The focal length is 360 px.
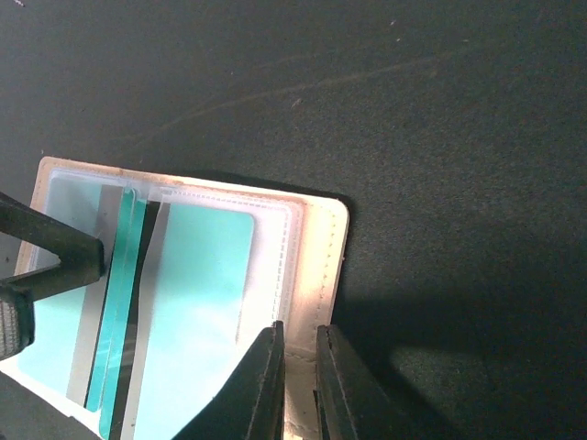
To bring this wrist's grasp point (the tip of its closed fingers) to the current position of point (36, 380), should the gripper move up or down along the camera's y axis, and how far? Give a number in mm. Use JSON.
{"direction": "down", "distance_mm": 34}

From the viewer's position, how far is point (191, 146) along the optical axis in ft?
0.434

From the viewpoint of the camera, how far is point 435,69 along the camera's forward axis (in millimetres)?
93

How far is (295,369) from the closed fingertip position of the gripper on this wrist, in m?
0.008

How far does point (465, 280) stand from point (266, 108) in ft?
0.257

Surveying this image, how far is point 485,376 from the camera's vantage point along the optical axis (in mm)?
81

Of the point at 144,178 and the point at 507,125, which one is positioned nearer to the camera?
the point at 507,125

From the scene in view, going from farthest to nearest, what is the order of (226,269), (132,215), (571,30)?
(132,215), (226,269), (571,30)

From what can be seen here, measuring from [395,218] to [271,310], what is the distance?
0.140 ft

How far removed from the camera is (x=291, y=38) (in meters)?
0.116

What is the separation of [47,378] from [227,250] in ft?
0.345

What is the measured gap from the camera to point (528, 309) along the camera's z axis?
0.078 m

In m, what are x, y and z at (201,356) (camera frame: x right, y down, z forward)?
(-0.027, 0.042, 0.111)

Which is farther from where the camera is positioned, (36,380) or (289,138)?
(36,380)

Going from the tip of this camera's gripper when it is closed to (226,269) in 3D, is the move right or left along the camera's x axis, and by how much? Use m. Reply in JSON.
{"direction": "left", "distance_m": 0.022}

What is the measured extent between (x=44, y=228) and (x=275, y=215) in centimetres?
8.6

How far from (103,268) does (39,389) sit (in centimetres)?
6.5

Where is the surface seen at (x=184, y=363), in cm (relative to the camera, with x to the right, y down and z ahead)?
(-3.3, 4.5, 11.3)

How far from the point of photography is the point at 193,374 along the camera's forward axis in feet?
0.366

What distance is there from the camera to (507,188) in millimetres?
82

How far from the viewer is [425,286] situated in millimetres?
89

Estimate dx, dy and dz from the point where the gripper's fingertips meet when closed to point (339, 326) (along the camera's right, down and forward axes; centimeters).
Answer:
(1.1, -0.4, 0.3)

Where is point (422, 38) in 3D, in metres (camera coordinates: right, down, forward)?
(0.036, -0.049, 0.095)

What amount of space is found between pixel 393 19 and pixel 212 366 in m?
0.114

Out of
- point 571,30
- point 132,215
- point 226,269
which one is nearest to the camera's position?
point 571,30

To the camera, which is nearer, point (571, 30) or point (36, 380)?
point (571, 30)

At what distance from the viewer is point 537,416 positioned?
75 mm
